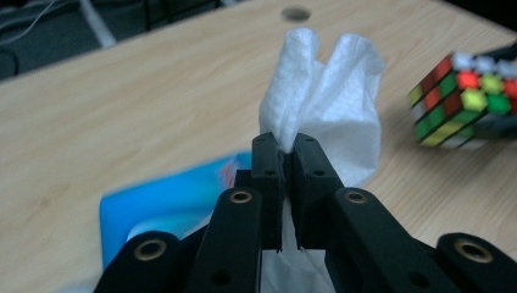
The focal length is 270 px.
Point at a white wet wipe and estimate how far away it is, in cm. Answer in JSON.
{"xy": [323, 99], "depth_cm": 12.4}
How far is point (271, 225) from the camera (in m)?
0.080
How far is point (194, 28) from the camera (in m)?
0.408
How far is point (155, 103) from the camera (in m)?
0.312
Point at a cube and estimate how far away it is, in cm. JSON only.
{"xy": [467, 100], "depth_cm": 19.5}
